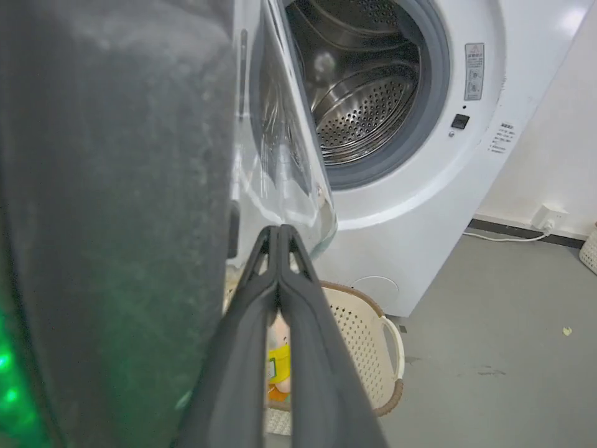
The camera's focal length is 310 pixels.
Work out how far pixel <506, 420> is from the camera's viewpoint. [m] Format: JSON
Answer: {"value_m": 0.60}
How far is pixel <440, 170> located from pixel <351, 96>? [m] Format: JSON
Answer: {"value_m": 0.39}
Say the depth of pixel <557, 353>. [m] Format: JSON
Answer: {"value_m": 0.77}
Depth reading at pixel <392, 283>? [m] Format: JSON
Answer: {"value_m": 0.66}
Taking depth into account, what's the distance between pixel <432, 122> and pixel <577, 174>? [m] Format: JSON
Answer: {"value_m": 0.96}
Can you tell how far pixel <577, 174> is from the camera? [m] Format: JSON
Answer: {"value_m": 1.07}
